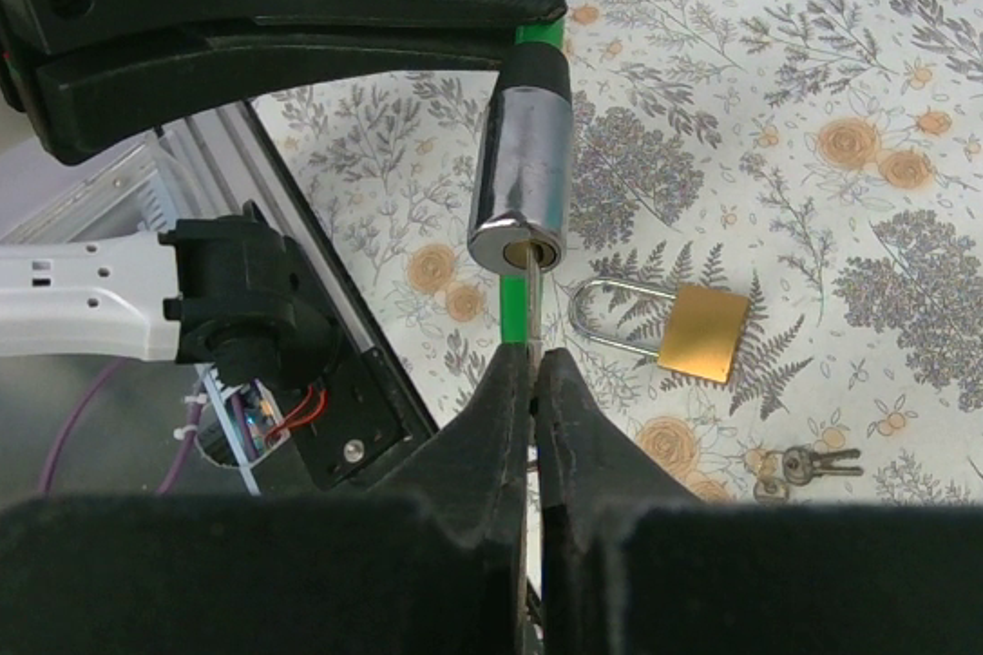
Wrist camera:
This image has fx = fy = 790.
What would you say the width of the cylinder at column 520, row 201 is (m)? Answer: approx. 0.020m
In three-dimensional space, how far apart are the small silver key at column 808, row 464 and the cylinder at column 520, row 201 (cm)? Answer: approx. 35.6cm
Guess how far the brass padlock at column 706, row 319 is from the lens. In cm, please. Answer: approx. 48.9cm
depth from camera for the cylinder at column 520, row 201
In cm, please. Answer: approx. 16.4cm
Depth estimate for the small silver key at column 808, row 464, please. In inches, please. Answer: approx. 17.9in
